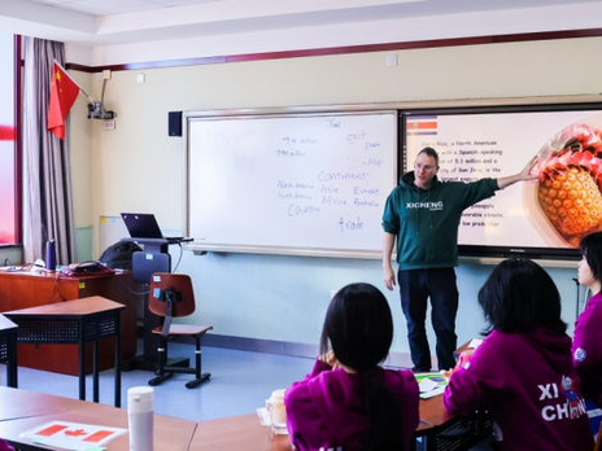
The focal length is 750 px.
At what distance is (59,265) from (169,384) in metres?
1.85

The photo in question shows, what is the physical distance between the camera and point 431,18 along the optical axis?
5.49 m

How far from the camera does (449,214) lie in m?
4.76

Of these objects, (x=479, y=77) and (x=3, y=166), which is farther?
(x=3, y=166)

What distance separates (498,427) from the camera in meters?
2.33

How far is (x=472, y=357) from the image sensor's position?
2.33m

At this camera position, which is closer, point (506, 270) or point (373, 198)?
point (506, 270)

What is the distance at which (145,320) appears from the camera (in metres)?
5.83

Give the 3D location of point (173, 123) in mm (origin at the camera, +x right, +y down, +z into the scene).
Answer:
(-1111, -885, 6499)

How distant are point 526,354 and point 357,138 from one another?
3.63m

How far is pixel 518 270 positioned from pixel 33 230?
5.05m

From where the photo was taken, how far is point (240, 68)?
20.6 feet

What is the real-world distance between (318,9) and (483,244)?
6.75 feet

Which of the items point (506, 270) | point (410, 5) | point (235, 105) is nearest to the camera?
point (506, 270)

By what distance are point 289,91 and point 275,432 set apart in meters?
4.14

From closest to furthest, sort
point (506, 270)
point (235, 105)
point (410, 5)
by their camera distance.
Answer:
1. point (506, 270)
2. point (410, 5)
3. point (235, 105)

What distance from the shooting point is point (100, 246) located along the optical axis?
23.1 feet

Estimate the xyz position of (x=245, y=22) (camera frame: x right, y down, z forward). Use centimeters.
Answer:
(-43, -158, 583)

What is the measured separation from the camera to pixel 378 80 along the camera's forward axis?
571cm

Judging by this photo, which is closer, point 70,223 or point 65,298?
point 65,298

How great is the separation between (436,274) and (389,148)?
1226 mm

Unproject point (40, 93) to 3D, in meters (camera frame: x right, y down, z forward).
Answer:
(-2.24, -1.13, 6.42)

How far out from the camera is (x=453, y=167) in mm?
5400
